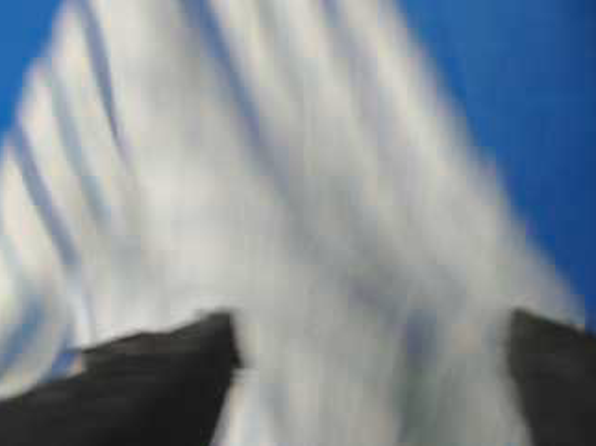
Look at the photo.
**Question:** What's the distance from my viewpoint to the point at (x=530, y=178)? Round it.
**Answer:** 60 centimetres

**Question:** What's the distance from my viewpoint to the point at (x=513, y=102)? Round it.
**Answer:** 63 centimetres

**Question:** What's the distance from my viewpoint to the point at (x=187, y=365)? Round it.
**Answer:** 13 centimetres

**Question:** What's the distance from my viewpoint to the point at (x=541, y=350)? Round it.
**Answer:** 14 centimetres

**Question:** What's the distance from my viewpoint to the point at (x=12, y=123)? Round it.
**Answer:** 61 centimetres

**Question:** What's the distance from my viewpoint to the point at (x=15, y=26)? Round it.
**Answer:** 65 centimetres

